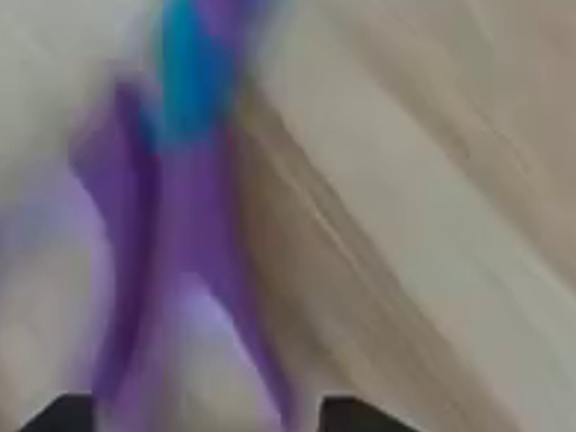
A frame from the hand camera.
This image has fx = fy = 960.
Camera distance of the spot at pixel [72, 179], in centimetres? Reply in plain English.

The estimated depth of the spot at pixel [72, 179] from the camera is 16.8 cm.

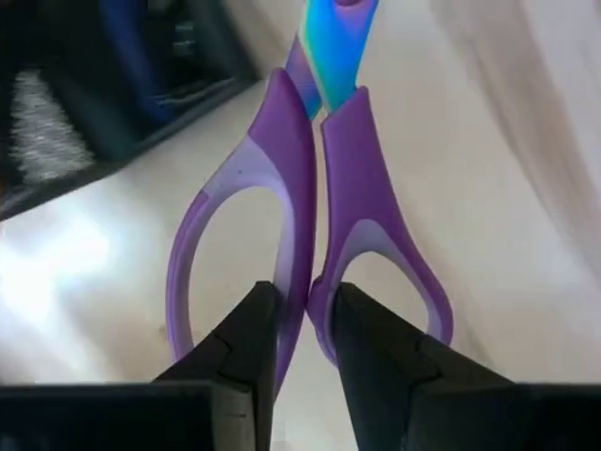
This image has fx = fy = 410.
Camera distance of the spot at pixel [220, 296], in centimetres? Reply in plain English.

The estimated depth of the spot at pixel [220, 296] from the camera is 22.9 cm.

